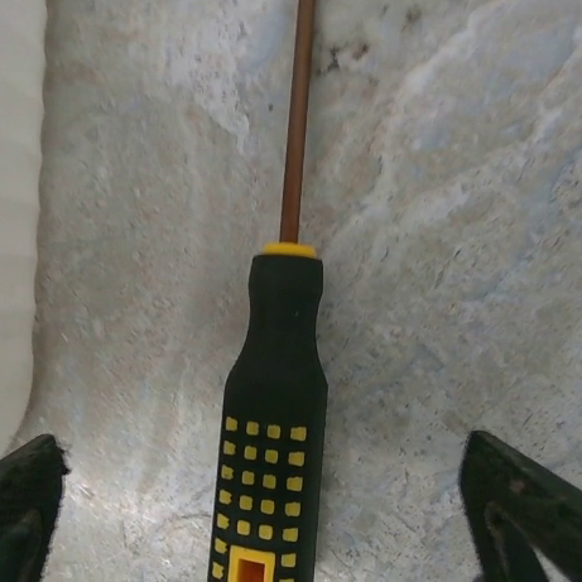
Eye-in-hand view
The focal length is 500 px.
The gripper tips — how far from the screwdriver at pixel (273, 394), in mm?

21 millimetres

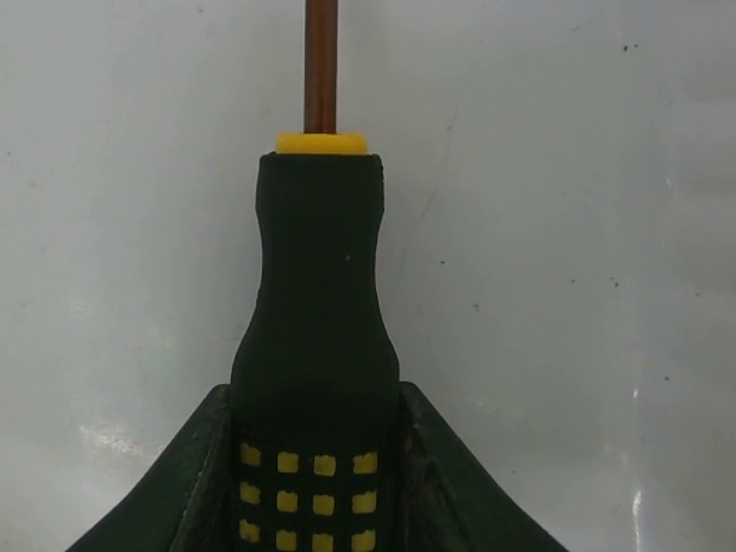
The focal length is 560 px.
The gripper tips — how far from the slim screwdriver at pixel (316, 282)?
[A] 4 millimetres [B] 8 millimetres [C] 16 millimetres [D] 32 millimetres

D

